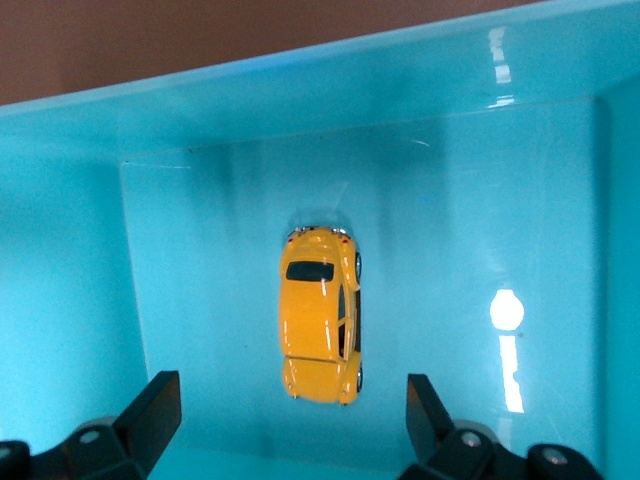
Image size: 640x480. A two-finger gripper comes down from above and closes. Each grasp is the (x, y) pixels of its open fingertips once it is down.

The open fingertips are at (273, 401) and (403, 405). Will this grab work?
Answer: No

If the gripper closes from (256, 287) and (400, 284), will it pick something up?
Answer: Yes

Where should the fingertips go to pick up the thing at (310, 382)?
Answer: [[275, 310], [375, 316]]

